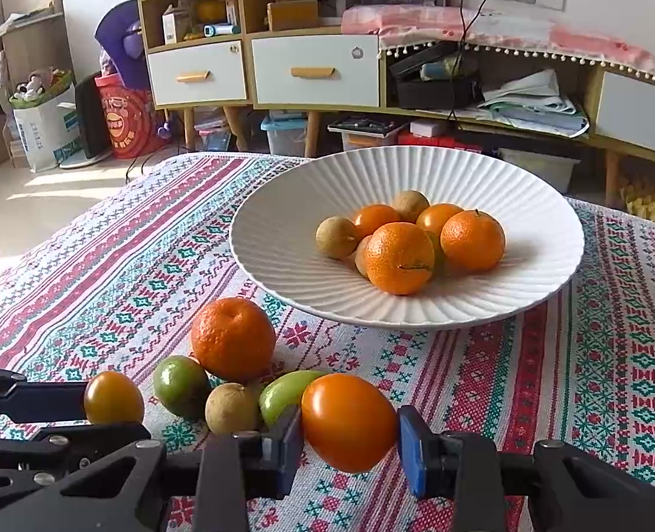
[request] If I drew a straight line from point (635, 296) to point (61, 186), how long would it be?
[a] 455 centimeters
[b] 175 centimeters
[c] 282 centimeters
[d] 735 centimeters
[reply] [b]
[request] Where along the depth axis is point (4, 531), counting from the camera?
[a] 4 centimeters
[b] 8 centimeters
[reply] [a]
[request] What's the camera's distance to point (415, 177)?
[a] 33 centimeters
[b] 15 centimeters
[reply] [a]
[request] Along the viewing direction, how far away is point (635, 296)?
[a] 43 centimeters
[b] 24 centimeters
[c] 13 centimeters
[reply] [b]
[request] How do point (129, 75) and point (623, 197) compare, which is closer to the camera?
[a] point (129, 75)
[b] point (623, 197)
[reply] [b]
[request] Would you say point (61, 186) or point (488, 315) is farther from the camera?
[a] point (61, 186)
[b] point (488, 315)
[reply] [a]
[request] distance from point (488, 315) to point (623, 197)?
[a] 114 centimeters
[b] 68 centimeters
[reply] [a]
